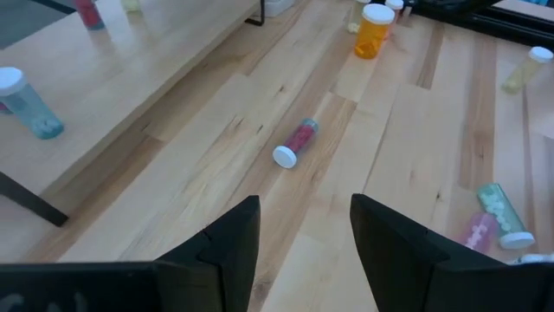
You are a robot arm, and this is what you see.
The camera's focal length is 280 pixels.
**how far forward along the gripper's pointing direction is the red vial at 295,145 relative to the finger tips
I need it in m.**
around 0.199 m

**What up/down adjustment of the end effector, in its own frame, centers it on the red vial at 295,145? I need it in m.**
0.036 m down

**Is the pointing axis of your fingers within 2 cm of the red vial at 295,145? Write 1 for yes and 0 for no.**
0

